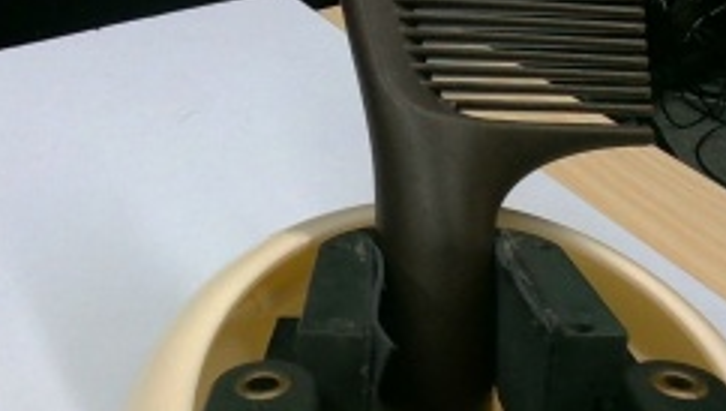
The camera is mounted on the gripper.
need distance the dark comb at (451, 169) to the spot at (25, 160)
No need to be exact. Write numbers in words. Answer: Twenty-four centimetres
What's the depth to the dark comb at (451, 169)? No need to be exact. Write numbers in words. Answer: Nine centimetres
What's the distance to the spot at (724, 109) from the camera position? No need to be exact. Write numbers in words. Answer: One hundred sixty-four centimetres
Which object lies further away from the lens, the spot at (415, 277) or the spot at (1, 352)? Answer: The spot at (1, 352)
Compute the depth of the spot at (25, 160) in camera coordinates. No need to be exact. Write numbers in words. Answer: Twenty-eight centimetres
